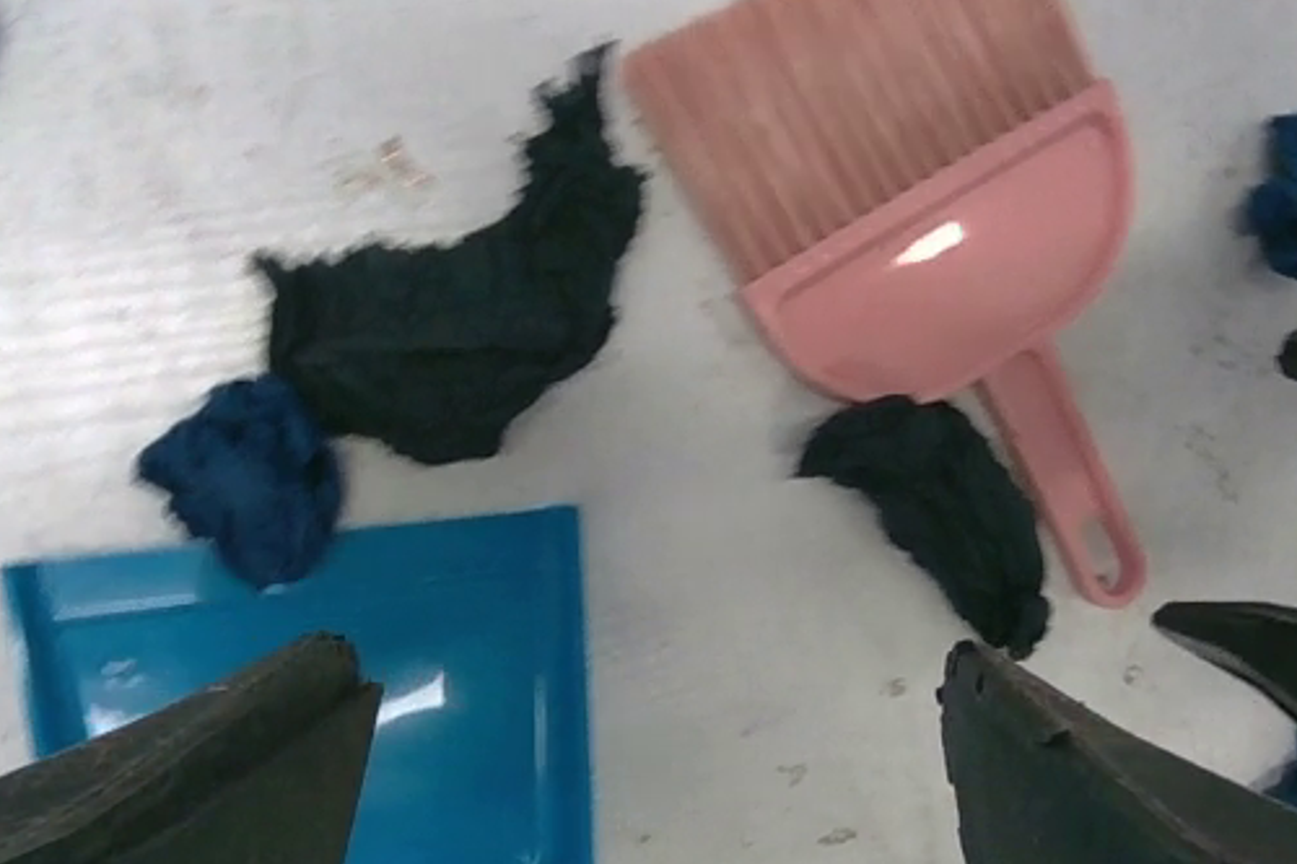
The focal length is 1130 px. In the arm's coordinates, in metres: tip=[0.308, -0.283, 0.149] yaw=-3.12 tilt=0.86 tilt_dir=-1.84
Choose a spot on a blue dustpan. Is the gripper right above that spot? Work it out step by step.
Blue dustpan: at (452, 595)
Spot straight below the gripper: (504, 559)
Offset right in the image ≈ -0.012 m
Offset up in the image ≈ -0.008 m
Image right, in the arm's axes = (cos(yaw), sin(yaw)) = (cos(-3.12), sin(-3.12)) = (-1.000, -0.022)
Image up, in the arm's axes = (-sin(yaw), cos(yaw)) = (0.022, -1.000)
Move = offset right × image right + offset up × image up = -0.012 × (-1.000, -0.022) + (-0.008) × (0.022, -1.000) = (0.012, 0.008) m
New position = tip + move = (0.308, -0.283) + (0.012, 0.008) = (0.320, -0.275) m
Distance to move = √(0.012² + 0.008²) = 0.014 m
Lined up (within 0.02 m)? 0.014 < 0.02, so yes
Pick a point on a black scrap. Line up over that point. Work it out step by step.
Black scrap: at (429, 336)
Spot straight below the gripper: (504, 559)
Offset right in the image ≈ -0.020 m
Offset up in the image ≈ 0.051 m
Image right, in the arm's axes = (cos(yaw), sin(yaw)) = (cos(-3.12), sin(-3.12)) = (-1.000, -0.022)
Image up, in the arm's axes = (-sin(yaw), cos(yaw)) = (0.022, -1.000)
Move = offset right × image right + offset up × image up = -0.020 × (-1.000, -0.022) + 0.051 × (0.022, -1.000) = (0.021, -0.051) m
New position = tip + move = (0.308, -0.283) + (0.021, -0.051) = (0.329, -0.334) m
Distance to move = √(0.021² + (-0.051)²) = 0.055 m
Lined up before moving (within 0.02 m)? 0.055 ≥ 0.02, so no
